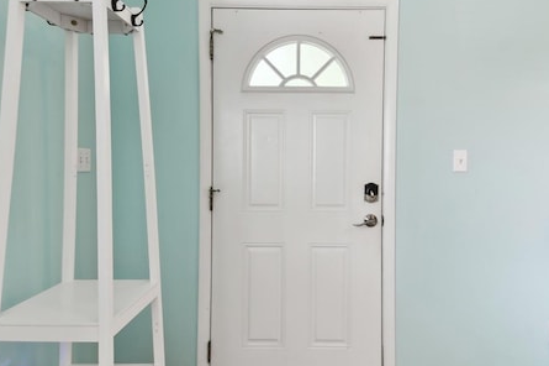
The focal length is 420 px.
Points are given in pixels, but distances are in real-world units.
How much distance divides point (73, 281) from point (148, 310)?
636 mm

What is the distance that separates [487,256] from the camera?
2114 mm

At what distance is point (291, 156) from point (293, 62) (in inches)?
19.0

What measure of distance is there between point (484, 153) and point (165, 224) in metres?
1.67

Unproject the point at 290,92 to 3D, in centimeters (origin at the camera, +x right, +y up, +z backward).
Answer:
(8, 46, -212)

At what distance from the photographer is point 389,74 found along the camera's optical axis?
2.08 metres

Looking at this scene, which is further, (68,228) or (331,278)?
(331,278)

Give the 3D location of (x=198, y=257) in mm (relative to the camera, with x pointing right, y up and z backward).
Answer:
(-389, -381, -2201)

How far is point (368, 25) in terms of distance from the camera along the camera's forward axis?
2.09 meters

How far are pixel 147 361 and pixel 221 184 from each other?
992 millimetres

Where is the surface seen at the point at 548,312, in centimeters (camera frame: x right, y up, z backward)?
(140, -66, -210)

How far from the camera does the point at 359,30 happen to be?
6.87ft

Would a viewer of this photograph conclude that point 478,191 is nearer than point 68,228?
No

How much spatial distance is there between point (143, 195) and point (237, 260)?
0.59 m

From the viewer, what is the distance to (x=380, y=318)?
216cm

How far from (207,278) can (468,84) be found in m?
1.66

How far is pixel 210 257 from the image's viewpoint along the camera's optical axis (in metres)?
2.20

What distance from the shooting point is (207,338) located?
7.22 ft

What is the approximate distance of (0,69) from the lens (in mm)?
1425

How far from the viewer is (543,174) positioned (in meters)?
2.08

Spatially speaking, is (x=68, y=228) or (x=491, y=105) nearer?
(x=68, y=228)
